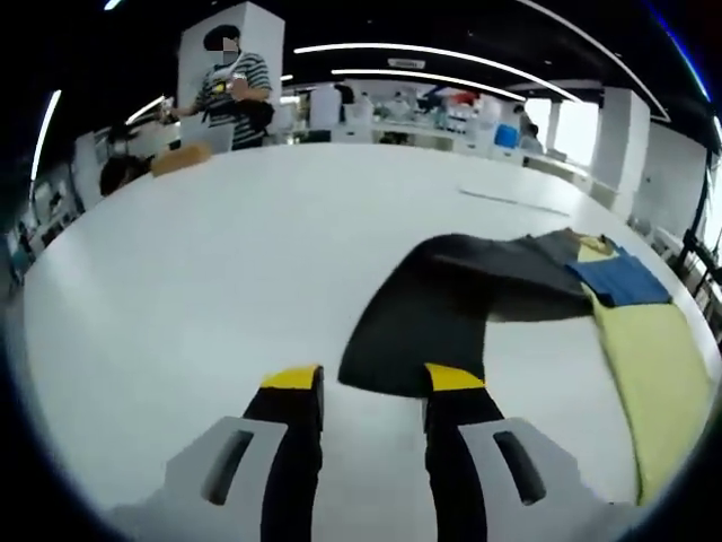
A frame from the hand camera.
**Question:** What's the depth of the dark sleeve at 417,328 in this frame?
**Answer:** approximately 16.0 cm

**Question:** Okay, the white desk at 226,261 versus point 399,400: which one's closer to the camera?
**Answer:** point 399,400

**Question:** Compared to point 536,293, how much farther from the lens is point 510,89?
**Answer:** approximately 373.4 cm

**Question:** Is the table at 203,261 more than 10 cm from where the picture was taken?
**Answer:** yep

